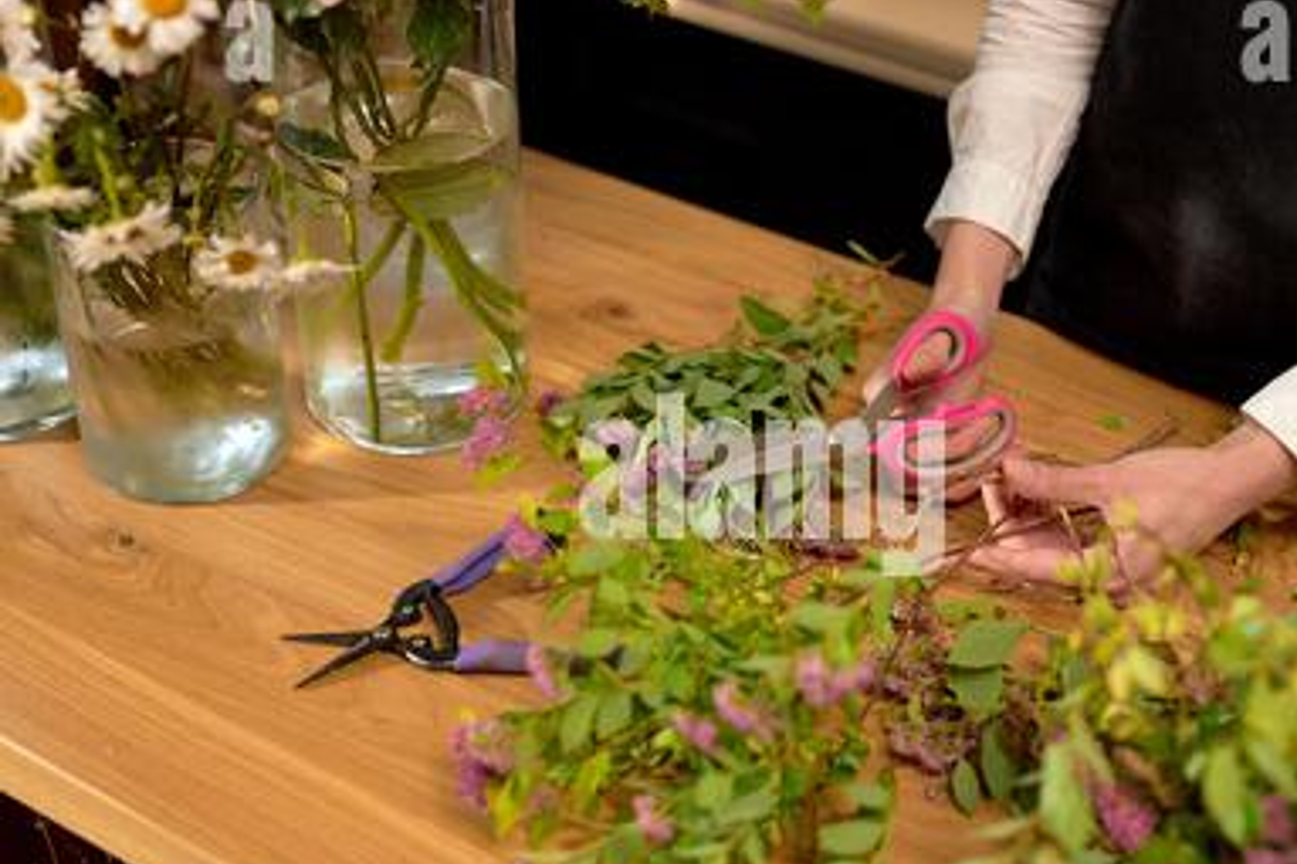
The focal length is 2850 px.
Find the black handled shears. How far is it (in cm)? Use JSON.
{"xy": [428, 625], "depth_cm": 158.5}
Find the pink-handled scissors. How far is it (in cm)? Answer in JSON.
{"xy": [916, 432], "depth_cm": 168.3}
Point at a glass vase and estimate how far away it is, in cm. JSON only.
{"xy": [174, 387], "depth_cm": 160.5}
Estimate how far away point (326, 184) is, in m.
1.603
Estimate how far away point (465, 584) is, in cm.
159.0
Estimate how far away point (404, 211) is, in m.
1.599
